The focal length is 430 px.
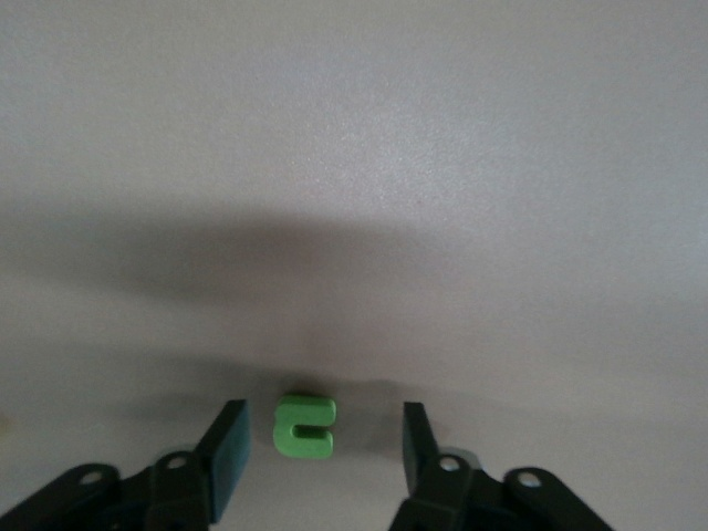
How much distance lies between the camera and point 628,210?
17.3 centimetres

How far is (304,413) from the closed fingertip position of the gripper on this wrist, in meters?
0.012

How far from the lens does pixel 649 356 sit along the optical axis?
18.3cm

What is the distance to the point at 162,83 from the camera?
0.511 ft

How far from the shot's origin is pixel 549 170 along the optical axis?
16.9cm

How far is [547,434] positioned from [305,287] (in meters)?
0.122

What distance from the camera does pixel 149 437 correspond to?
6.88 inches

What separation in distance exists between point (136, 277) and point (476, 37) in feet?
0.522

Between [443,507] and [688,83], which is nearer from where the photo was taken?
[443,507]

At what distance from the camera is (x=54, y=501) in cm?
9.8

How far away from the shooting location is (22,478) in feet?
0.570

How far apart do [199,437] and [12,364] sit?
0.256ft

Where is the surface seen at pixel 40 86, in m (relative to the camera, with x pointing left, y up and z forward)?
(0.115, 0.065, 0.153)

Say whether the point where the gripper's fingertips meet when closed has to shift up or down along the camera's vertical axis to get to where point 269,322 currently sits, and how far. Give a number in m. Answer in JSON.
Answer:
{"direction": "up", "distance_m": 0.038}

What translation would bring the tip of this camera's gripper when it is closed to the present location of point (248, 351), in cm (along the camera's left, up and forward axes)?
(3.3, 2.6, 0.8)

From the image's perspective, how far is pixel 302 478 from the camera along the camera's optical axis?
18.1 cm

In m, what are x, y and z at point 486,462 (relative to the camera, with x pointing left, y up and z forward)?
(-0.056, -0.085, 0.185)

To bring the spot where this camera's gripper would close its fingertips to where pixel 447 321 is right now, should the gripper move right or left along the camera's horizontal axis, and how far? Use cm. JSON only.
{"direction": "right", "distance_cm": 4.8}

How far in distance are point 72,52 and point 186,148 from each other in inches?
2.01

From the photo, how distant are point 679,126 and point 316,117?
0.474 feet

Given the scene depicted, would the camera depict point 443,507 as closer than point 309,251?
Yes

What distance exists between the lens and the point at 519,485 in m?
0.103

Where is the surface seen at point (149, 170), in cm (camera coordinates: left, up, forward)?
(7.8, 3.6, 16.0)

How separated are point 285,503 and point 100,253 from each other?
128 millimetres
